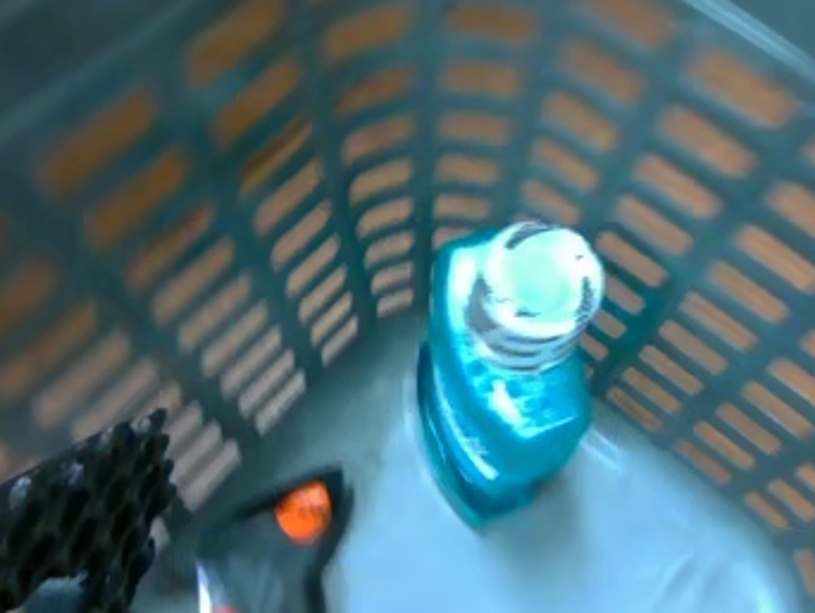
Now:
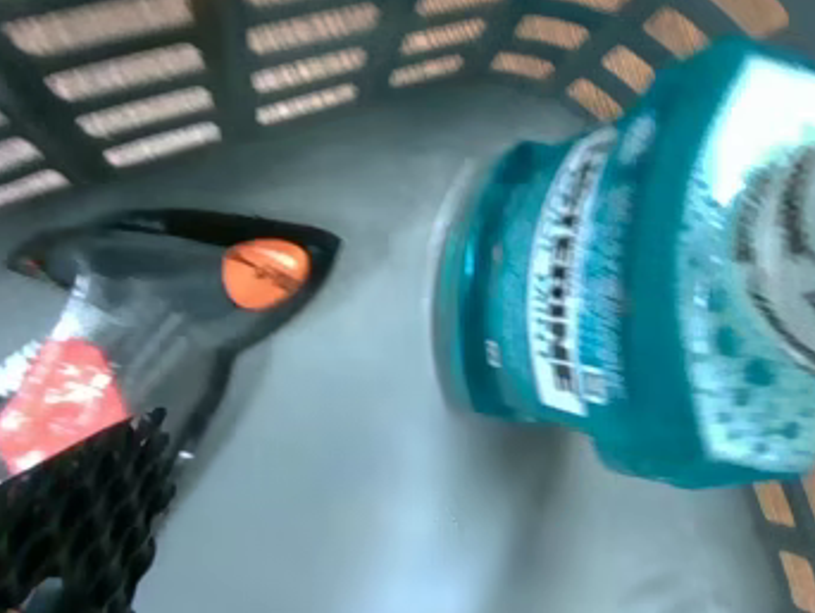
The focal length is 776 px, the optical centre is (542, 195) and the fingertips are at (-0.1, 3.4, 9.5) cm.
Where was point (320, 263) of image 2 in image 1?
[335, 486]
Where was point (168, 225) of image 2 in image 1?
[234, 516]
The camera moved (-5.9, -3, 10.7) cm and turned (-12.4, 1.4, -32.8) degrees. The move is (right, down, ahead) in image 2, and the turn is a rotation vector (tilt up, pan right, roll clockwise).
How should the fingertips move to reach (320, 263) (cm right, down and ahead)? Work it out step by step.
Match in image 1: (335, 486)
Lens distortion: small
Without the rotation = (335, 486) rotated by (12.4, -1.4, 32.8) degrees = (248, 161)
Disparity in y = 161 − 263 = -102 px
Pixels from centre = 161 − 195 = -34 px
Depth = (focal length × move down − pixels from centre × move ahead) ÷ disparity = (776 × (-3) − (-34) × 10.7) ÷ (-102) = (-2328 − (-363.8)) ÷ (-102) = -1964.2 ÷ (-102) = 19.3 cm
Right of the camera = (x − centre x) × depth ÷ focal length = (320 − 542) × 19.3 ÷ 776 = -5.5 cm
Down from the camera = (y − centre y) × depth ÷ focal length = (263 − 195) × 19.3 ÷ 776 = 1.7 cm
From the fingertips = (right, down, depth) − fingertips = (-5.5, 1.7, 19.3) − (-0.1, 3.4, 9.5) = (-5.4, -1.7, 9.8) cm
Would the fingertips close on that exact spot? no
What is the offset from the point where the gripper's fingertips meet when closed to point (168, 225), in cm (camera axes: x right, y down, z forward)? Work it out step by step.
Match in image 1: (234, 516)
Lens distortion: small
Without the rotation = (234, 516) rotated by (12.4, -1.4, 32.8) degrees = (148, 132)
Disparity in y = 132 − 225 = -93 px
Pixels from centre = 132 − 195 = -63 px
Depth = (focal length × move down − pixels from centre × move ahead) ÷ disparity = (776 × (-3) − (-63) × 10.7) ÷ (-93) = (-2328 − (-674.1)) ÷ (-93) = -1653.9 ÷ (-93) = 17.8 cm
Right of the camera = (x − centre x) × depth ÷ focal length = (168 − 542) × 17.8 ÷ 776 = -8.6 cm
Down from the camera = (y − centre y) × depth ÷ focal length = (225 − 195) × 17.8 ÷ 776 = 0.7 cm
From the fingertips = (right, down, depth) − fingertips = (-8.6, 0.7, 17.8) − (-0.1, 3.4, 9.5) = (-8.5, -2.7, 8.3) cm
Would the fingertips close on that exact spot? no
